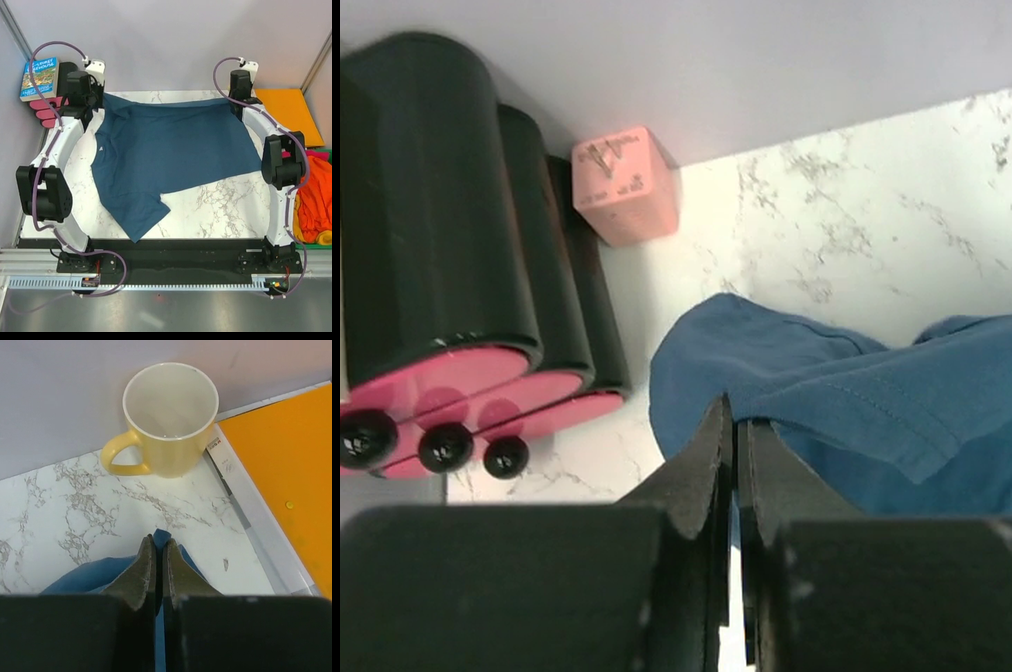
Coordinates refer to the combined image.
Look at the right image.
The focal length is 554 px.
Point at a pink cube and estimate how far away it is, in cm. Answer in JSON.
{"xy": [625, 184], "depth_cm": 38.9}
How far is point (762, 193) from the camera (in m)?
0.43
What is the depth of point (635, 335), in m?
0.42
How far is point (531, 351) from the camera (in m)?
0.27
